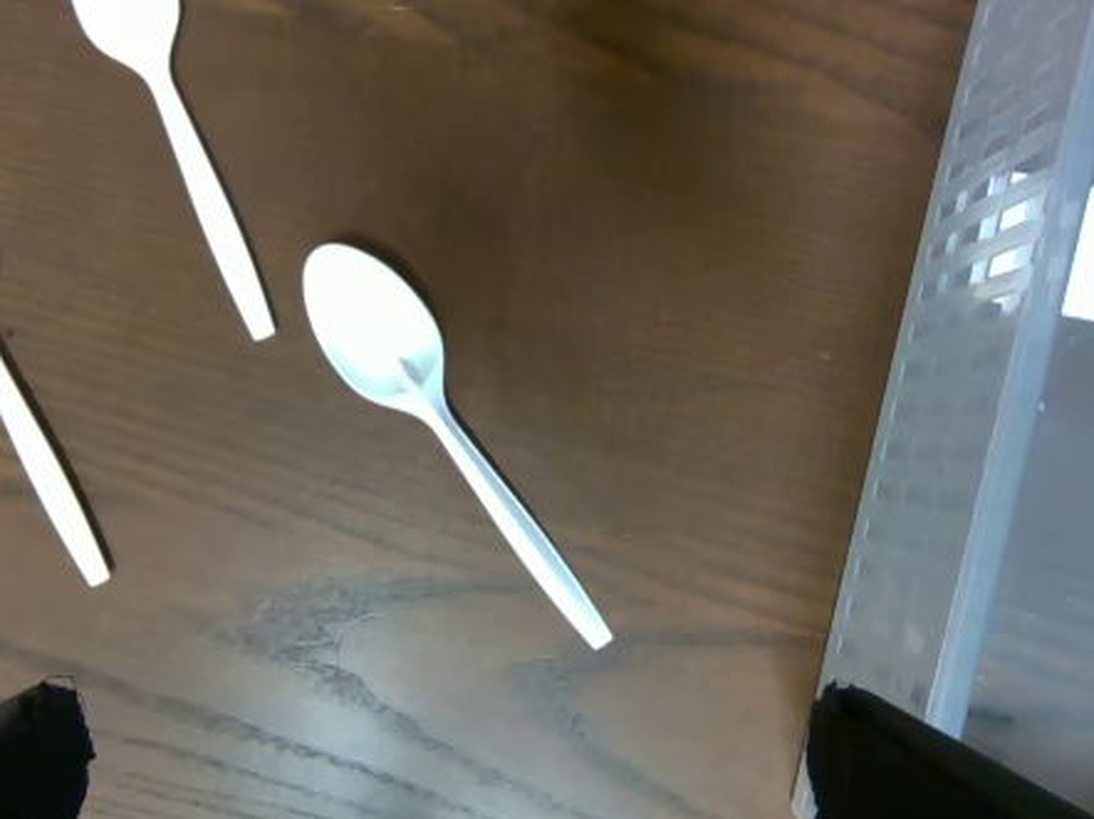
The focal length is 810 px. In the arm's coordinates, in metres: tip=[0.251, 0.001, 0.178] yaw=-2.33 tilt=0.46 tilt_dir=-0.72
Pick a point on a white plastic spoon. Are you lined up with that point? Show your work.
White plastic spoon: at (132, 40)
Spot straight below the gripper: (448, 544)
Error right in the picture: about -0.115 m
Error up in the picture: about 0.179 m
Picture right, in the arm's axes = (cos(yaw), sin(yaw)) = (cos(-2.33), sin(-2.33)) = (-0.688, -0.725)
Picture up, in the arm's axes = (-sin(yaw), cos(yaw)) = (0.725, -0.688)
Move = error right * picture right + error up * picture up = -0.115 * (-0.688, -0.725) + 0.179 * (0.725, -0.688) = (0.209, -0.040) m
Target = tip + move = (0.251, 0.001) + (0.209, -0.040) = (0.460, -0.039) m
Distance to move = sqrt(0.209^2 + (-0.040)^2) = 0.213 m
Lined up (within 0.02 m)? 0.213 >= 0.02, so no
